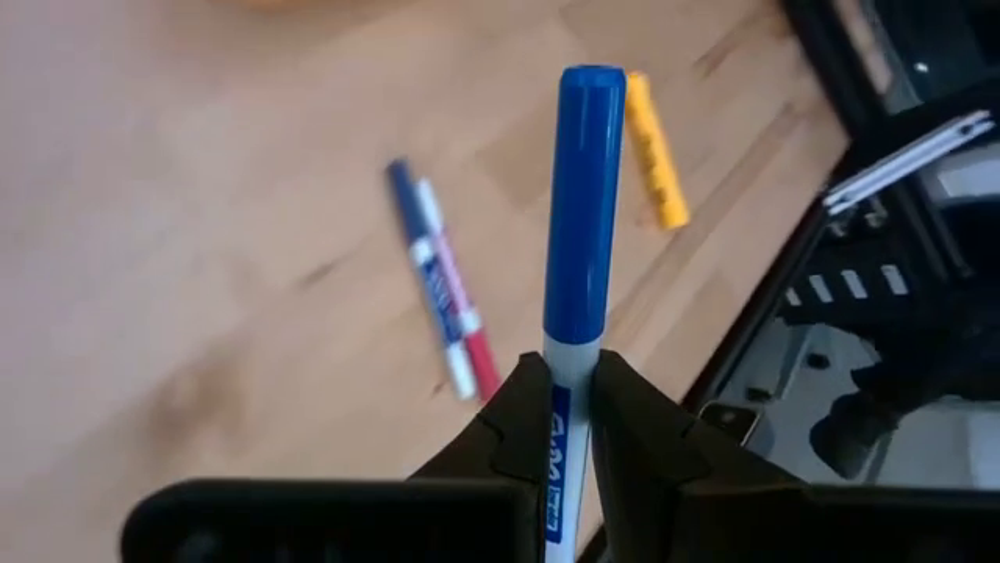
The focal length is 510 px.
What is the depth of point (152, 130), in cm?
22.6
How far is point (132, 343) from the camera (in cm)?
21.2
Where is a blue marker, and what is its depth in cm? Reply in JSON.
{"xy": [591, 85], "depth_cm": 7.7}
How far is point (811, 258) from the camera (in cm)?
67.9
